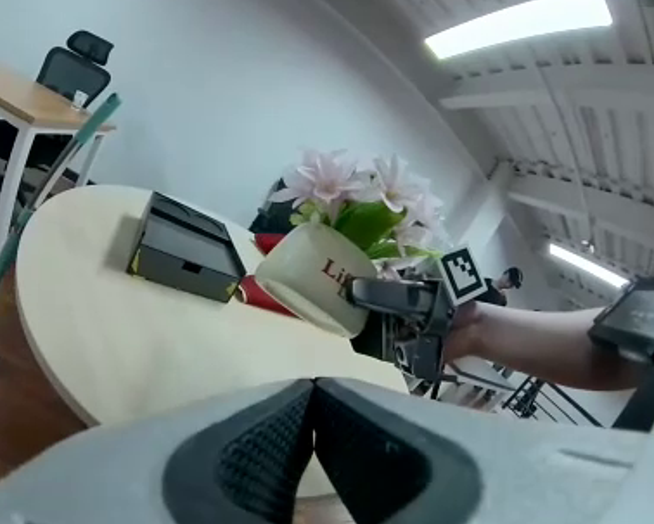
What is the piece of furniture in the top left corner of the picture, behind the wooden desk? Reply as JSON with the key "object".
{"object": "office chair"}
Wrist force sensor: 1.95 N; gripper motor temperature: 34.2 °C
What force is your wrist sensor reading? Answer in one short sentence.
Your wrist force sensor reads 1.95 N.
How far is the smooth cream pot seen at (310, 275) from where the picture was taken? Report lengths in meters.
0.23 metres
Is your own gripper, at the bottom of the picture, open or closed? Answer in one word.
Closed
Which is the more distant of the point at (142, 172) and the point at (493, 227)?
The point at (493, 227)
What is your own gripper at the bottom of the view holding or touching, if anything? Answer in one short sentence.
Your gripper isn't holding or touching any object.
